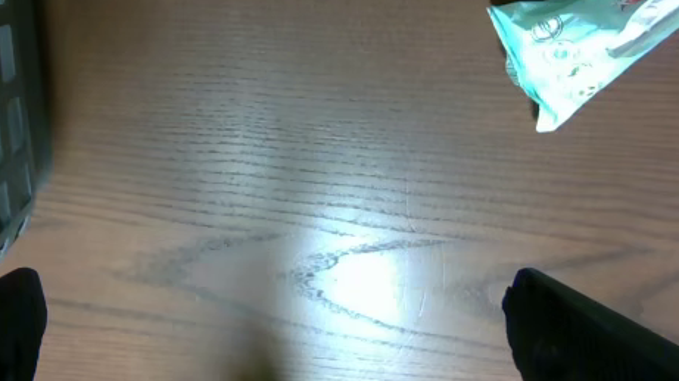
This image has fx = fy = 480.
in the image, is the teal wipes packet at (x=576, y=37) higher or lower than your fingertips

higher

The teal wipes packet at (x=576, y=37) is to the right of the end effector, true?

yes

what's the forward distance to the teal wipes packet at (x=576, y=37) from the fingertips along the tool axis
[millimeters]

141 mm

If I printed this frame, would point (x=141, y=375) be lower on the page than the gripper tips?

yes

